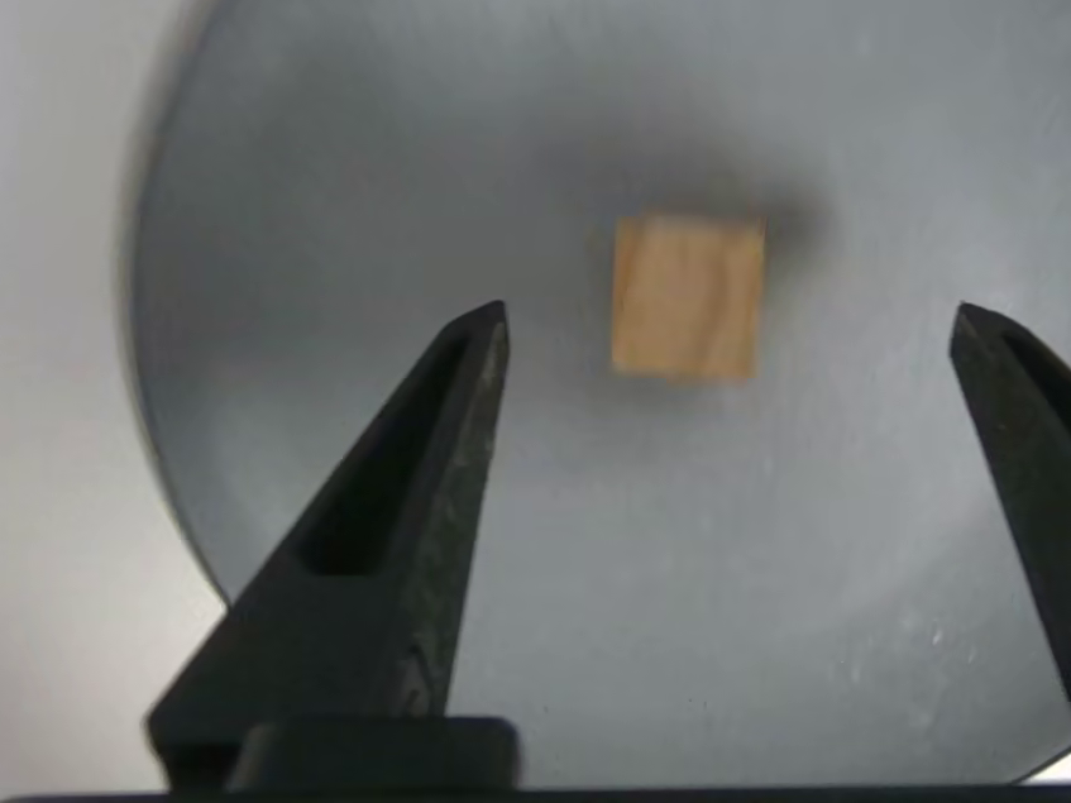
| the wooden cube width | 1.1 in |
